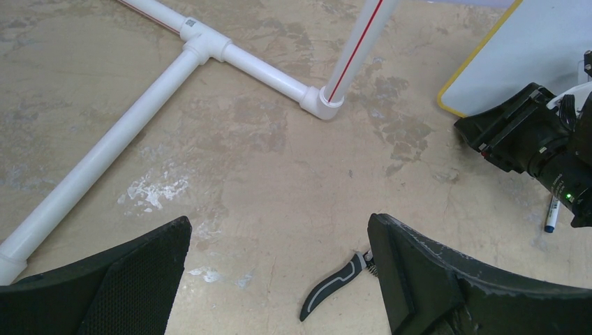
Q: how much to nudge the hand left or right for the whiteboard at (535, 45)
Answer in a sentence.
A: Compared with the fingertips, the whiteboard at (535, 45) sits off to the side by 301 mm right.
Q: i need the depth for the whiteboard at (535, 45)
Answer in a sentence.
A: By my estimate, the whiteboard at (535, 45) is 369 mm from the camera.
